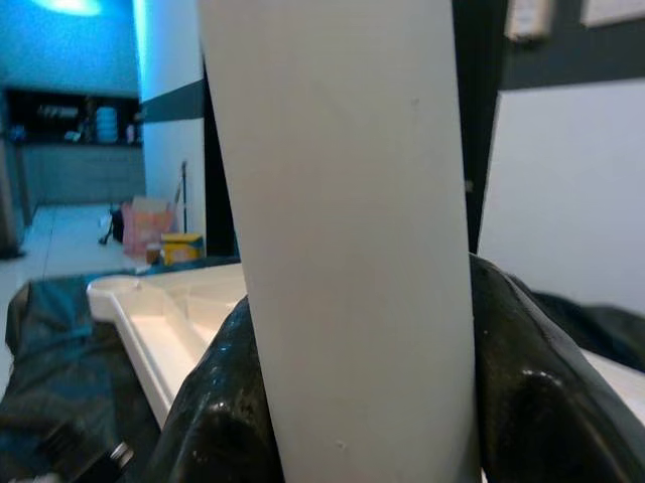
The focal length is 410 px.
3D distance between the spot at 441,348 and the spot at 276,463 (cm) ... 3.0
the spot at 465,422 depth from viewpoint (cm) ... 6.1
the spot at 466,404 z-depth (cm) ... 6.1
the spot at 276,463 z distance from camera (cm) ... 6.1
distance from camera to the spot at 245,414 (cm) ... 5.7
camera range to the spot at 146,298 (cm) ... 43.8
